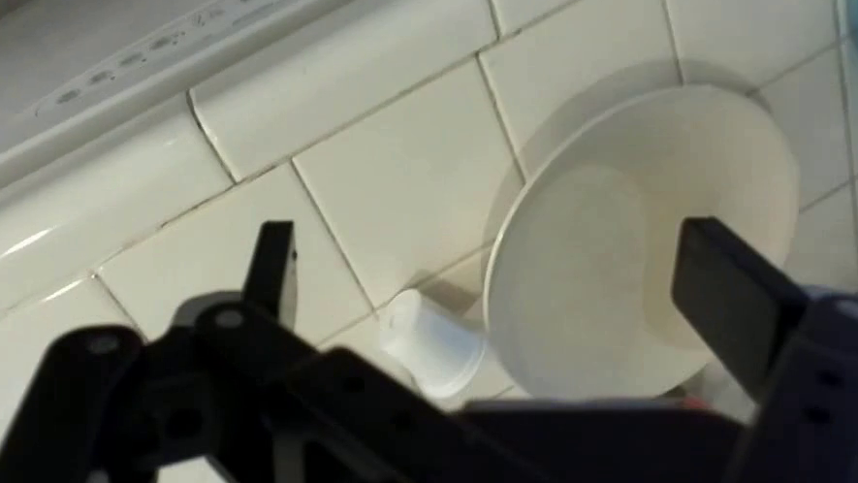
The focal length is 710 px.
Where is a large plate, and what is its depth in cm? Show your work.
Location: (572, 277)
Endpoints: (527, 392), (750, 100)
Size in pixels = √((750 − 527)² + (392 − 100)²) = 367 px
True size ≈ 21.4 cm
Distance from the camera = focal length × true size / size in pixels = 710 × 21.4 / 367 = 41.4 cm
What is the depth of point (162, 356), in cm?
11.3
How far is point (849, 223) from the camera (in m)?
0.504
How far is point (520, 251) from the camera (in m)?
0.397
